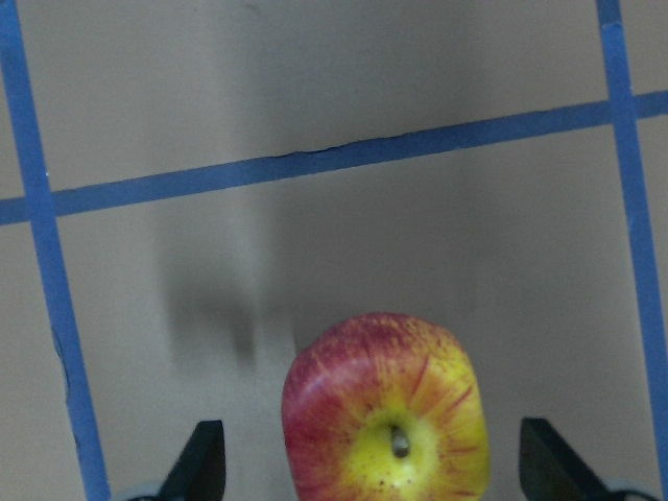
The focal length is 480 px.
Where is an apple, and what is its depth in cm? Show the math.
Location: (383, 420)
Endpoints: (282, 407), (481, 407)
Span in the image = 481 - 282 = 199 px
Physical span ≈ 6.1 cm
Depth = focal length * physical span / span in the image = 480 * 6.1 / 199 = 14.7 cm
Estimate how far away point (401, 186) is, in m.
0.196
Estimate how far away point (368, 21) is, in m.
0.192
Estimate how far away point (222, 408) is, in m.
0.198
